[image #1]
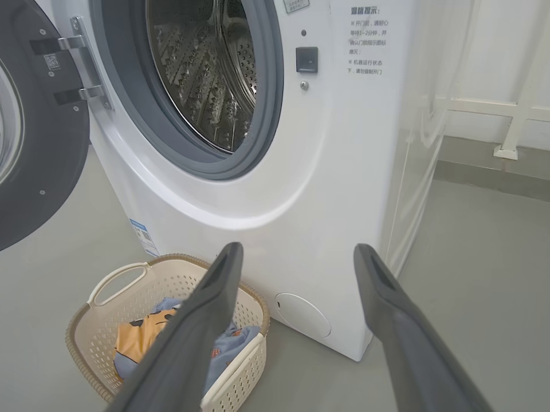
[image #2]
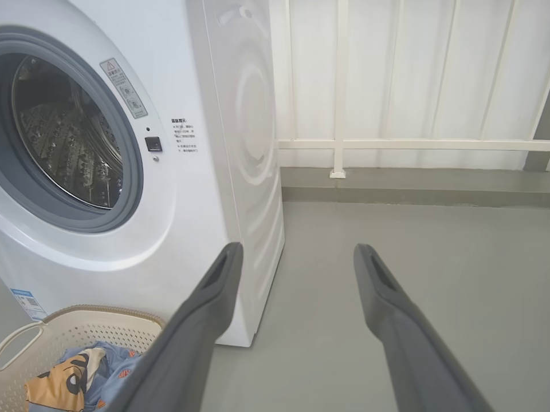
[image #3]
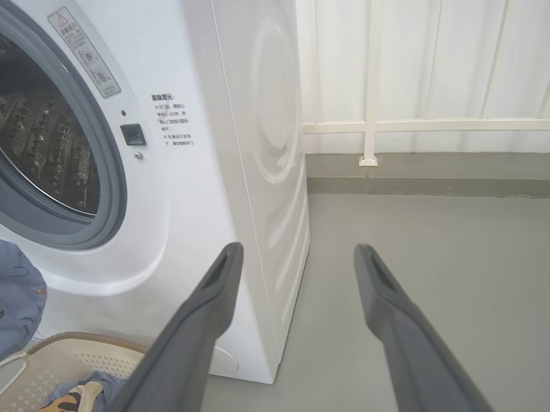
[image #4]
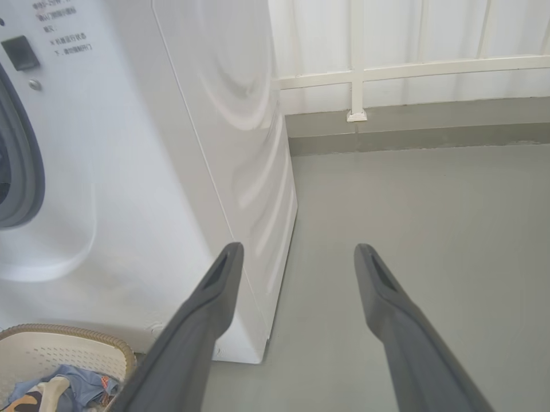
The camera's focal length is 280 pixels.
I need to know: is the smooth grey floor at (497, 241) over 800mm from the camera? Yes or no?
No.

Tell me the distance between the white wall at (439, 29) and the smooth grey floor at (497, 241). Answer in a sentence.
The distance separating the white wall at (439, 29) and the smooth grey floor at (497, 241) is roughly 730mm.

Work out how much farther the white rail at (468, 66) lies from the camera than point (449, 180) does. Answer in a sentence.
Depth-wise, the white rail at (468, 66) exceeds point (449, 180) by 124mm.

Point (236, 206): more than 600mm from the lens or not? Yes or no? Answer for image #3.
No.

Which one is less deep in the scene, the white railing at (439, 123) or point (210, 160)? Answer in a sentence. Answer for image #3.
The nearer to the camera, of the white railing at (439, 123) and point (210, 160), is point (210, 160).

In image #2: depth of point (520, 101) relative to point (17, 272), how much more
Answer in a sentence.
The camera's distance to point (520, 101) is greater than its distance to point (17, 272) by 448mm.

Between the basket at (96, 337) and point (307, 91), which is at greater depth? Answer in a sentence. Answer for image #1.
Of the basket at (96, 337) and point (307, 91), the camera is farther from the basket at (96, 337).

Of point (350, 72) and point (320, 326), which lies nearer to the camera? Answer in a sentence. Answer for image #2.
From the camera's viewpoint, the closer of point (350, 72) and point (320, 326) is point (320, 326).

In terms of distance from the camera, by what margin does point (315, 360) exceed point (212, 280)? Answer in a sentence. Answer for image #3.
The camera's distance to point (315, 360) is greater than its distance to point (212, 280) by 444mm.

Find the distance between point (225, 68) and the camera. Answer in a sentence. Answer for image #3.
Point (225, 68) lies at roughly 283mm from the camera.

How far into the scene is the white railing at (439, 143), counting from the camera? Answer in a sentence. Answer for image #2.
The range from the camera to the white railing at (439, 143) is 1179mm.

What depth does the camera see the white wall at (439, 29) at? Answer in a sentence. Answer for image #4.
The distance between the lens and the white wall at (439, 29) is 911mm.

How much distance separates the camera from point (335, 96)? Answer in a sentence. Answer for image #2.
Relative to the camera, point (335, 96) sits at a depth of 1260mm.

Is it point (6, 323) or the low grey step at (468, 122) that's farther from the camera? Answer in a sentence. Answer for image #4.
As for point (6, 323) and the low grey step at (468, 122), the farther away is the low grey step at (468, 122).

